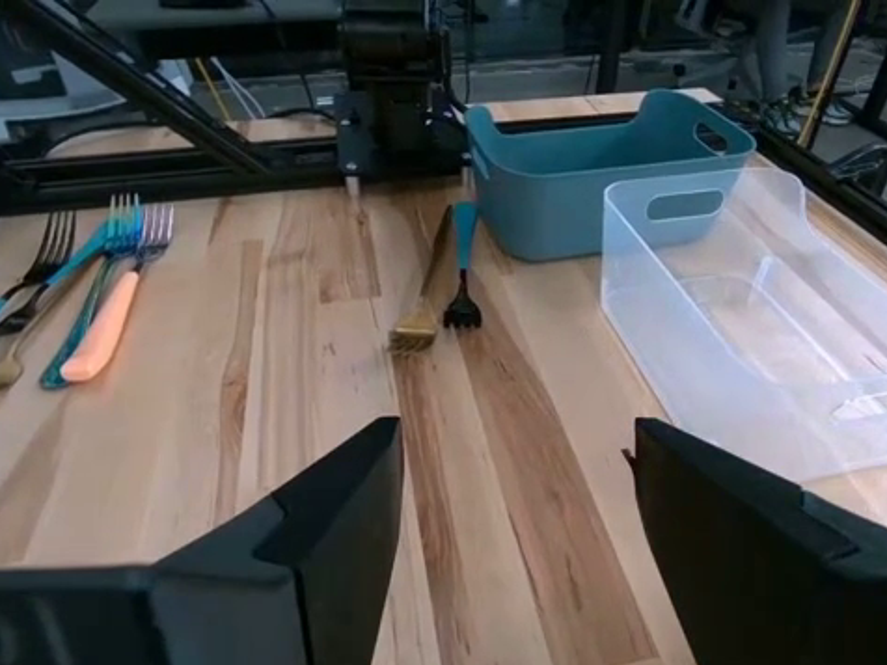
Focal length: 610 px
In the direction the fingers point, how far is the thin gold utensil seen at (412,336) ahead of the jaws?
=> Close to 10.6 in.
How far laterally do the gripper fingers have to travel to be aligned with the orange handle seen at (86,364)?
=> Maybe 9.5 in to the left.
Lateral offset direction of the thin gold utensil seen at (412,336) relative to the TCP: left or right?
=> My answer: left.
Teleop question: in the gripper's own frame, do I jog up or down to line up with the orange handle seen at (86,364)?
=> In the gripper's frame, pointing straight at the orange handle seen at (86,364) requires the gripper to move down.
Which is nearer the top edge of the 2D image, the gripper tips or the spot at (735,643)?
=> The gripper tips are closer to the top edge than the spot at (735,643).
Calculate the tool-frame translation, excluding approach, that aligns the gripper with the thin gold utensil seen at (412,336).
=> Go 1.9 in to the left and 3.3 in down.
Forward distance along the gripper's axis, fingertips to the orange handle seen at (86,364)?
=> Looks like 9.3 in.
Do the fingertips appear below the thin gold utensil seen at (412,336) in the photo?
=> Yes.
